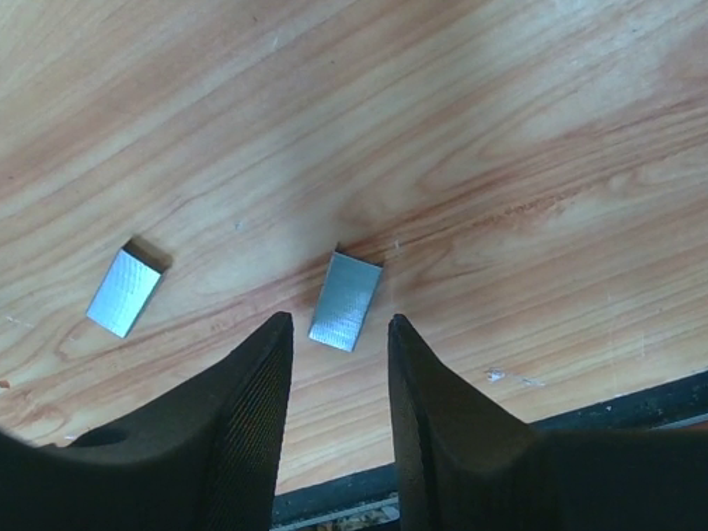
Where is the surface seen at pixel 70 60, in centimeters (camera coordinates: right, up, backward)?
(-6.5, 4.7, -13.6)

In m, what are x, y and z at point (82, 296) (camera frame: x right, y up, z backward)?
(-0.076, -0.009, -0.170)

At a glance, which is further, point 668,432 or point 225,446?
point 225,446

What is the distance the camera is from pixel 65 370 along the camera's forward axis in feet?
0.61

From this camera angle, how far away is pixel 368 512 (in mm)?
208

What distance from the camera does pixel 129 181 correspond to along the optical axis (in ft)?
0.49

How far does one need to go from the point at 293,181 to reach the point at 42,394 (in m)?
0.12

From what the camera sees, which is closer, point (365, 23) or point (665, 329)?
point (365, 23)

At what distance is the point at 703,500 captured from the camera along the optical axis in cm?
3.2

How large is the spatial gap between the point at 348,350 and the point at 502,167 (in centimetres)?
6.2

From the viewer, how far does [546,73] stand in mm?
121

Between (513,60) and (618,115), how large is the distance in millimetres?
25

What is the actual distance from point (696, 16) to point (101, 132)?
0.13 metres

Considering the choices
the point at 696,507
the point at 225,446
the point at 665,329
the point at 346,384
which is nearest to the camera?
the point at 696,507

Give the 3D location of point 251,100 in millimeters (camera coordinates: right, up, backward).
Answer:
(-23, 37, -134)

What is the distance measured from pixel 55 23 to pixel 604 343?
5.89 inches

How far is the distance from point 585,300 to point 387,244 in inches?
1.96

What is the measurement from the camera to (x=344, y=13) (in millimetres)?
122

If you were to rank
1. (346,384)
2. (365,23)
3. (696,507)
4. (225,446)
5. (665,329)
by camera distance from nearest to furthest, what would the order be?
(696,507)
(225,446)
(365,23)
(665,329)
(346,384)

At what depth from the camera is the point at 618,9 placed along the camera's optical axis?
0.11 metres

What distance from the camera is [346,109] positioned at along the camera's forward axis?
13.2 centimetres

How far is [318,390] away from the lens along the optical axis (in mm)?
172

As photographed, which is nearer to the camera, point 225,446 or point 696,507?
point 696,507
